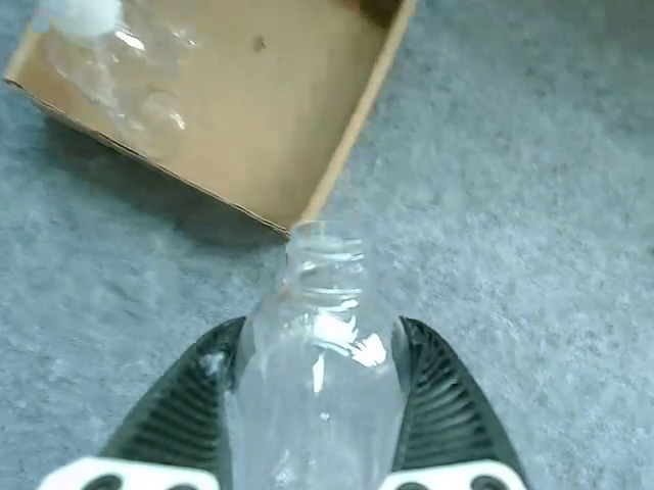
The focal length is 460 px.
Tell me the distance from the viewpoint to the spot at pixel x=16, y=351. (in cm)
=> 23.6 centimeters.
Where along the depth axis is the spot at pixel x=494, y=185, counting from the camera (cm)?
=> 28.7 centimeters.
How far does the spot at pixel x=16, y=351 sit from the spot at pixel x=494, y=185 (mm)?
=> 282 millimeters.
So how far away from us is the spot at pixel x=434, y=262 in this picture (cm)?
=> 27.7 centimeters.
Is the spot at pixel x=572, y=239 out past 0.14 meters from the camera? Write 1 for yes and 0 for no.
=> 1
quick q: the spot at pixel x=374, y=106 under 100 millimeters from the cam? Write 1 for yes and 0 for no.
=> 0
